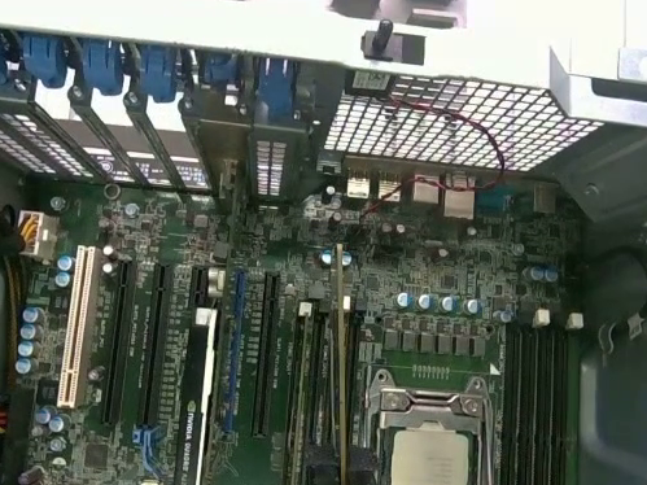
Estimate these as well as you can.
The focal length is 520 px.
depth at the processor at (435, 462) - 27.9 cm.
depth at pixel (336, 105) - 22.0 cm.
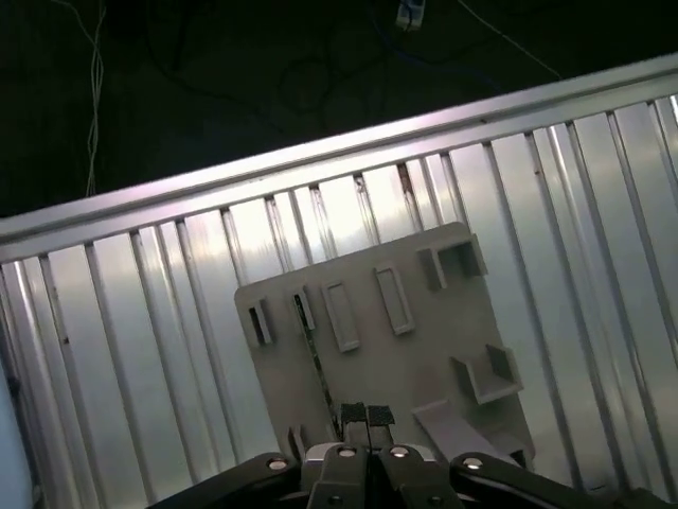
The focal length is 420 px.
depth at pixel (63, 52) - 117.7 cm.
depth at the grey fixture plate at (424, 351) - 35.6 cm.
